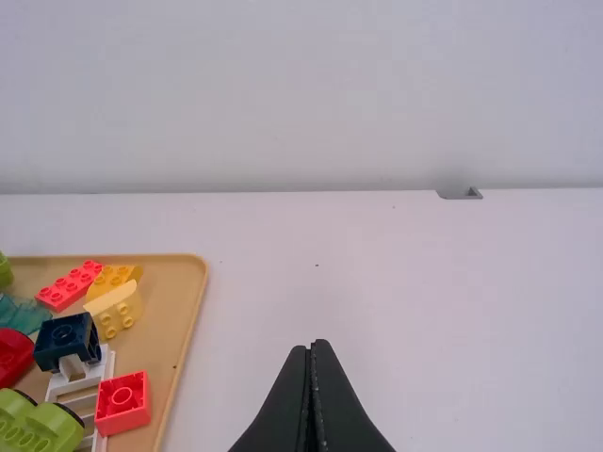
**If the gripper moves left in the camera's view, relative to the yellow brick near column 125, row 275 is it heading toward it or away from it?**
toward it

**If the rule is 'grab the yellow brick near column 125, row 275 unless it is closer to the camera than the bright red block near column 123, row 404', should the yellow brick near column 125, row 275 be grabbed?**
yes

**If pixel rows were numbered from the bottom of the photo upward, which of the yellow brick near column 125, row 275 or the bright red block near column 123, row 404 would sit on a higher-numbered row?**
the yellow brick

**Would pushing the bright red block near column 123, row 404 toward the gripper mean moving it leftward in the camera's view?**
no

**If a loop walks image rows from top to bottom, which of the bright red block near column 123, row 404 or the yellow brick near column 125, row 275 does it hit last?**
the bright red block

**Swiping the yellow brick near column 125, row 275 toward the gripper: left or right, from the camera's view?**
right

